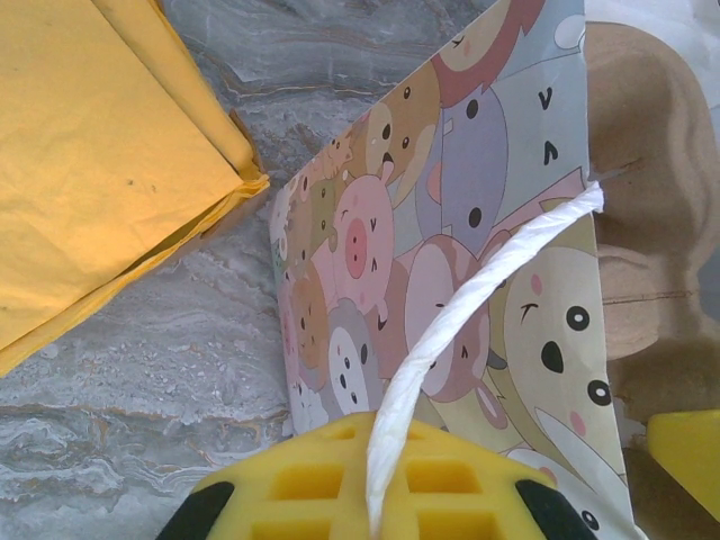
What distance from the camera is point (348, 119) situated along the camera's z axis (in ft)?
1.303

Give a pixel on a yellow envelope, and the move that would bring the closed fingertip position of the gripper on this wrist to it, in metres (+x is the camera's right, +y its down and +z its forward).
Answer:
(101, 169), offset (-0.165, -0.098, 0.178)

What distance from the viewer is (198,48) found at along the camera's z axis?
0.360 metres

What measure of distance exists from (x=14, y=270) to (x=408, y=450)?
0.882ft

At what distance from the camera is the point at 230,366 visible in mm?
336

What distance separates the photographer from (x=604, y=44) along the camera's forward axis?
0.160 meters

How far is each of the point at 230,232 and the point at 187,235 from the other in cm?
7.1

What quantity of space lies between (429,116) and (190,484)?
0.301m

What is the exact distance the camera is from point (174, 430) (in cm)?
31.7

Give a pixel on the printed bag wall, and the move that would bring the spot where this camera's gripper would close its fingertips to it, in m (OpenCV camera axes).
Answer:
(450,214), offset (0.027, -0.054, 0.055)

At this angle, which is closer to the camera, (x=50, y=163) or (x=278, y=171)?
(x=50, y=163)

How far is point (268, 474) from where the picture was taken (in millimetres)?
66

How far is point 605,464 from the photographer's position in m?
0.095

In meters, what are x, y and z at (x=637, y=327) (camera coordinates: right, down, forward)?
(0.112, 0.024, 0.181)

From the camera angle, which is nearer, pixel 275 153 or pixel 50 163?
pixel 50 163

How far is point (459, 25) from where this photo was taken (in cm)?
45.7

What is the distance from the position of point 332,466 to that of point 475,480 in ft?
0.072

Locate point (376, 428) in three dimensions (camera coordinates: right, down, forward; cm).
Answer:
(0.2, 2.5, 7.0)
